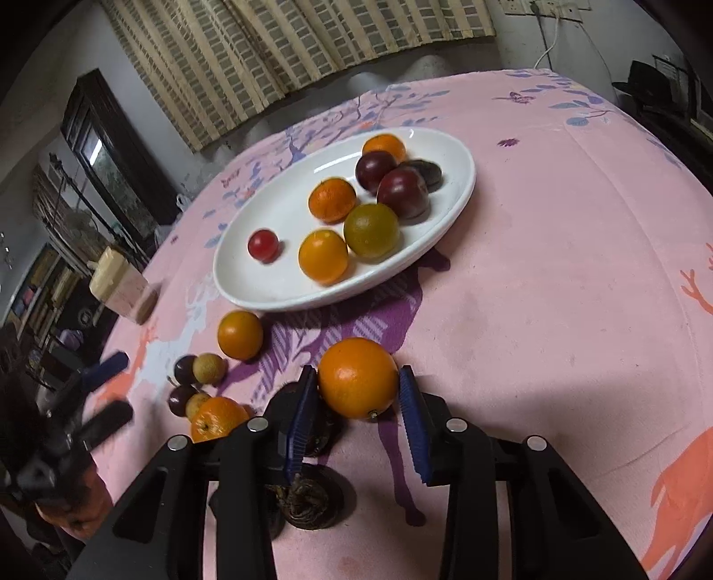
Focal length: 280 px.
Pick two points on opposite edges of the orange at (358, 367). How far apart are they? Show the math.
True span: about 3.7 cm
Endpoints: (358, 337), (358, 419)
Span in pixels = 419 - 337 = 82 px
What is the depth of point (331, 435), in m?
0.14
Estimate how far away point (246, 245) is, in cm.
27.6
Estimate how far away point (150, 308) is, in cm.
35.2
